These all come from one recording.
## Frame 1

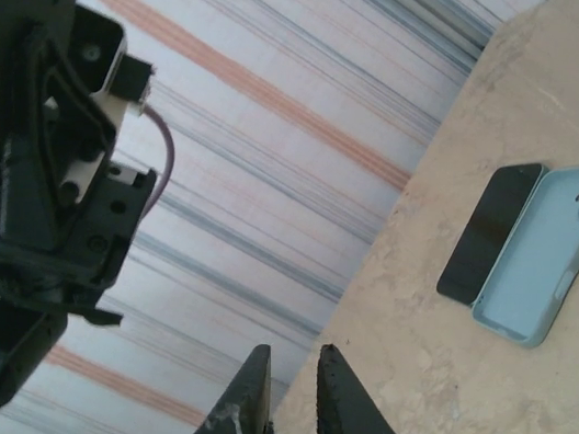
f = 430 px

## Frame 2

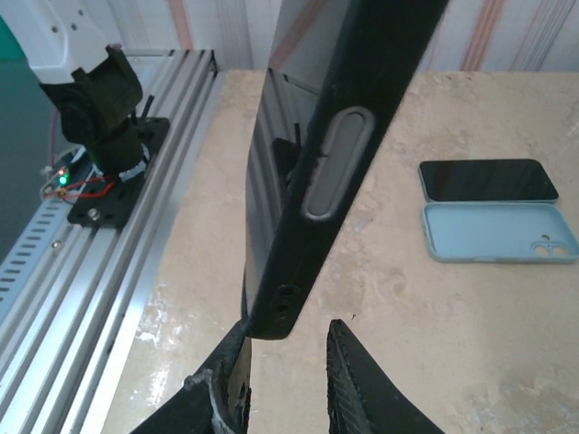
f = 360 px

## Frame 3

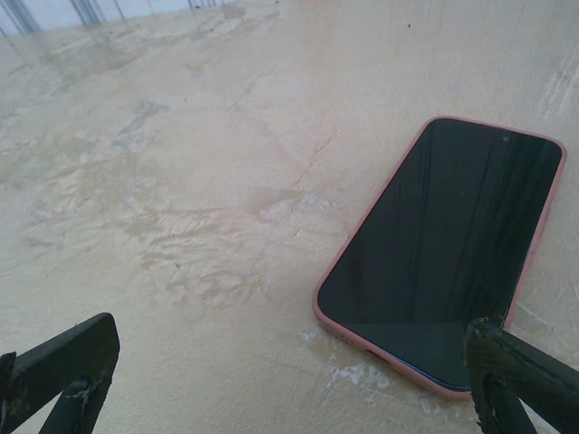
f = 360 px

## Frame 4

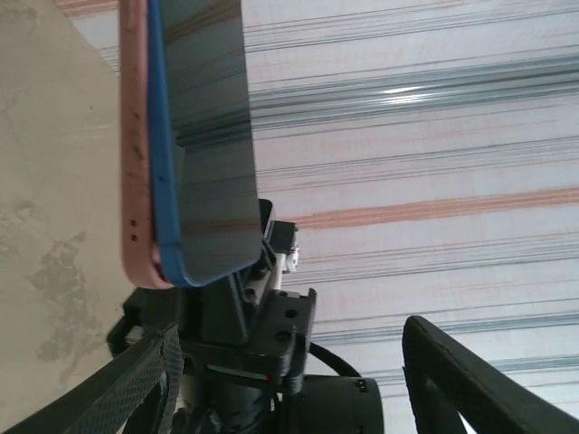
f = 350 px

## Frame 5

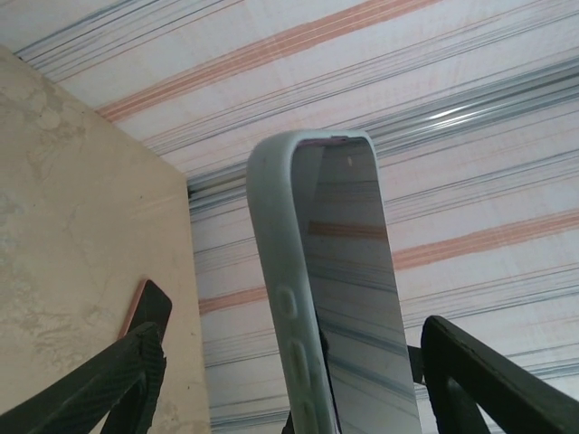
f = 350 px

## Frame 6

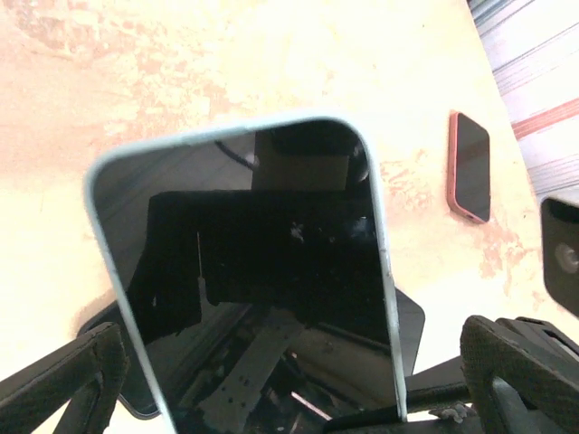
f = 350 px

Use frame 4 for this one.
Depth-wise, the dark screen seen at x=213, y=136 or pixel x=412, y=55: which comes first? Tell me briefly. That's the dark screen seen at x=213, y=136.
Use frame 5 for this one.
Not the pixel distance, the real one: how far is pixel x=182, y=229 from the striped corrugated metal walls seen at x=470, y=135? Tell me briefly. Roughly 23.5 inches.
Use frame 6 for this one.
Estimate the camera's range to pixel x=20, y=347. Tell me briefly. Approximately 7.9 inches.
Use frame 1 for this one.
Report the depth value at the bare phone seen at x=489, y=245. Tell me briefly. The depth is 15.7 inches.
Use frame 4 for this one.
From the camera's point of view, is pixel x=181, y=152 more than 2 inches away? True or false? true
